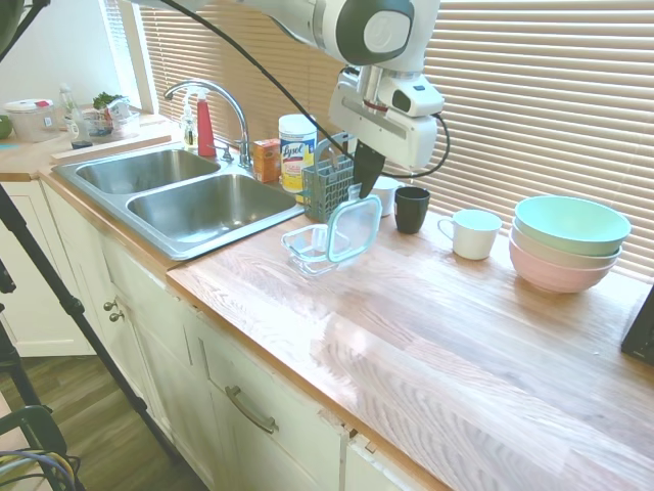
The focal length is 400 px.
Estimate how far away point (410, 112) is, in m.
0.526
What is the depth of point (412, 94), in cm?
52.2
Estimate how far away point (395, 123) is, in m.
0.572
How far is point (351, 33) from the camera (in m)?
0.441
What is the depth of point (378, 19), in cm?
44.1
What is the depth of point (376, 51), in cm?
46.2
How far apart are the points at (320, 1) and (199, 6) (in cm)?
15.9
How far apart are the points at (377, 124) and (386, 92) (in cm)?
6.2
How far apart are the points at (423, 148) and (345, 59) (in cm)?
16.2
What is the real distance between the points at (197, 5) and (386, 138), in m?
0.320
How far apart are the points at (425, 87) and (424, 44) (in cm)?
5.3
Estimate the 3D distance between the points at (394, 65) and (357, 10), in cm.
11.2
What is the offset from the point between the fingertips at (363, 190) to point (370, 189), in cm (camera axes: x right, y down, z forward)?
1.2, -0.1, -0.6
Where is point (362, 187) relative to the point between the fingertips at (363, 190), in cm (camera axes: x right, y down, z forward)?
-0.3, -0.3, -1.7
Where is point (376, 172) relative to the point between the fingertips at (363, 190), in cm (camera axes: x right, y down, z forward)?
1.9, -2.5, -3.7
